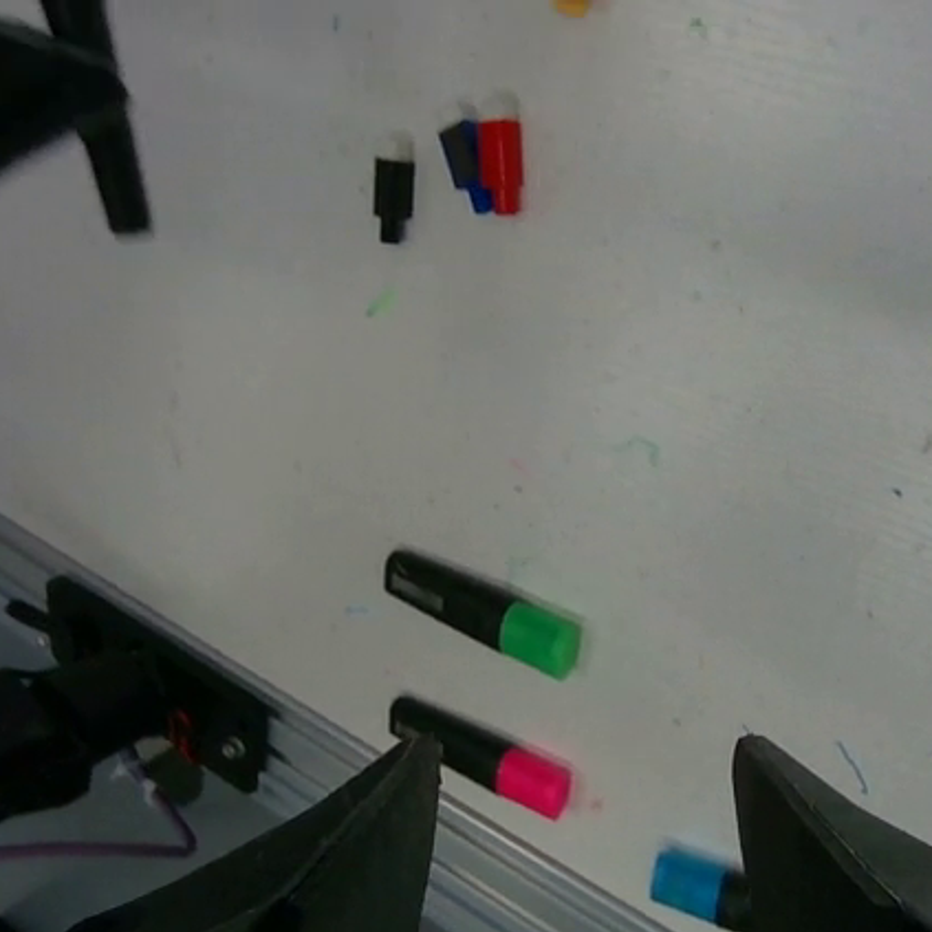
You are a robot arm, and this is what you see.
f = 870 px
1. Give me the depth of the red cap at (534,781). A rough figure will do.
approx. 41cm
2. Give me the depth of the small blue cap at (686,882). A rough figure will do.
approx. 39cm
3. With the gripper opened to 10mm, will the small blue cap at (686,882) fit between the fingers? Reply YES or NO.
NO
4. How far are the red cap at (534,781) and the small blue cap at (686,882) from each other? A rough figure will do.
approx. 8cm
